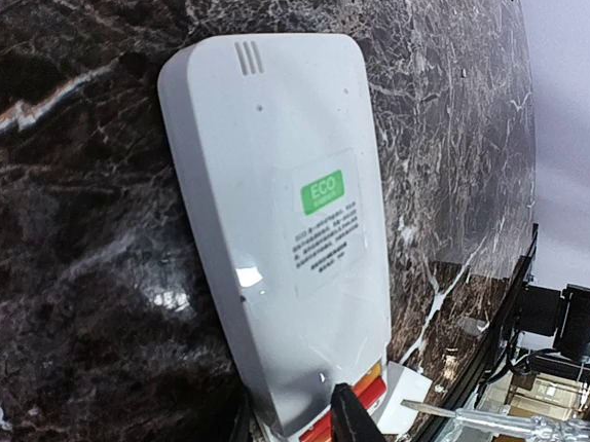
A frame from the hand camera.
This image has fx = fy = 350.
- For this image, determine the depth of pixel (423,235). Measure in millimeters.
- 166 mm
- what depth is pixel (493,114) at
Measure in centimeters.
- 24.6 cm
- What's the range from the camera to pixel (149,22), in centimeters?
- 6.3 cm
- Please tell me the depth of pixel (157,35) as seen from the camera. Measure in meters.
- 0.065 m
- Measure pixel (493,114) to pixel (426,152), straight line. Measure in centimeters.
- 14.3 cm
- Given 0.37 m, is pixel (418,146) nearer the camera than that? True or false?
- true
